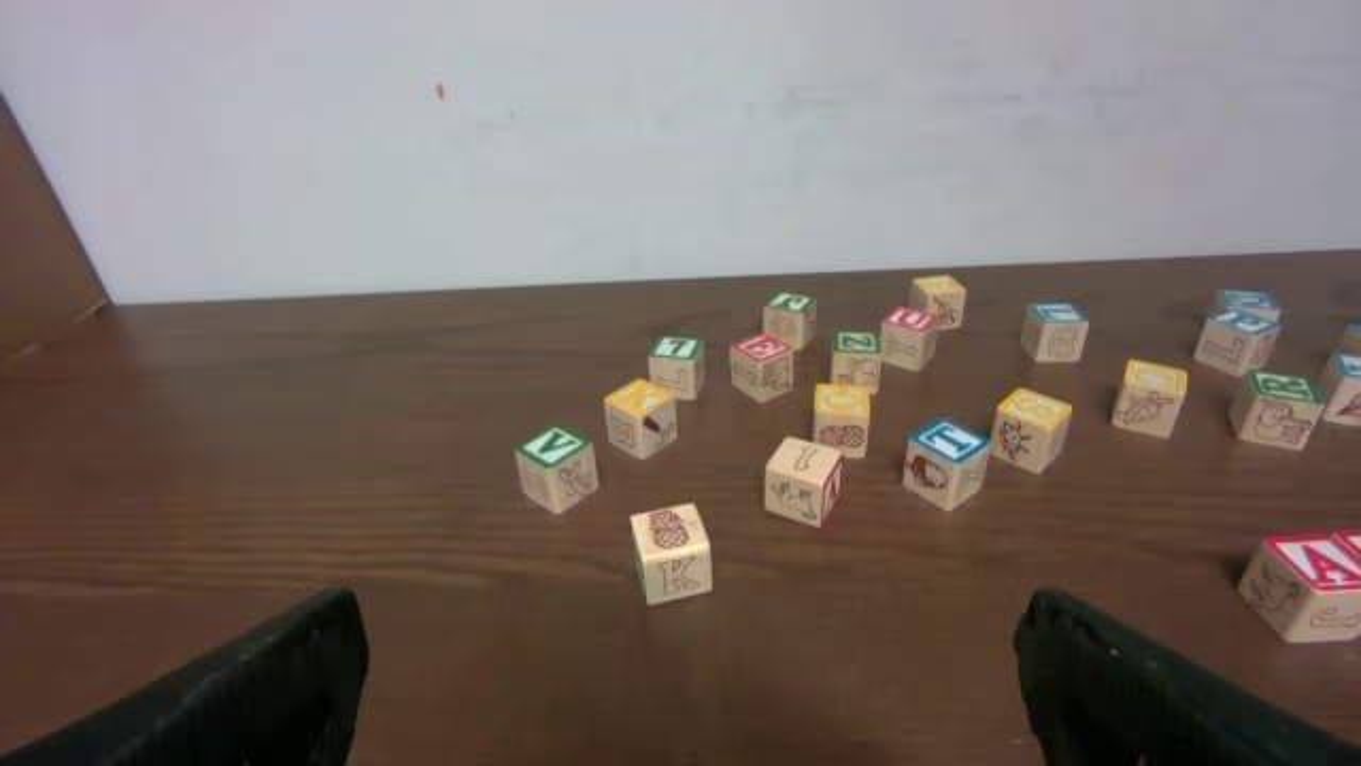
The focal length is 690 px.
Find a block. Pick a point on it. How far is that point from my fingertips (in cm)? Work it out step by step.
Where the fingertips would meet: at (678, 628), depth ≈ 9.5 cm
Block: at (1300, 584), depth ≈ 26.5 cm
Ahead = object depth - fingertip depth = 26.5 - 9.5 = 17.0 cm
Right of the fingertips ≈ 23.9 cm
Down from the fingertips ≈ 4.4 cm
Total distance = √(ahead² + right² + down²) = √(17.0² + 23.9² + 4.4²) = 29.7 cm
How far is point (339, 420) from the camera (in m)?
0.451
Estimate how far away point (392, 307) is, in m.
0.603
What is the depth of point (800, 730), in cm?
25.4
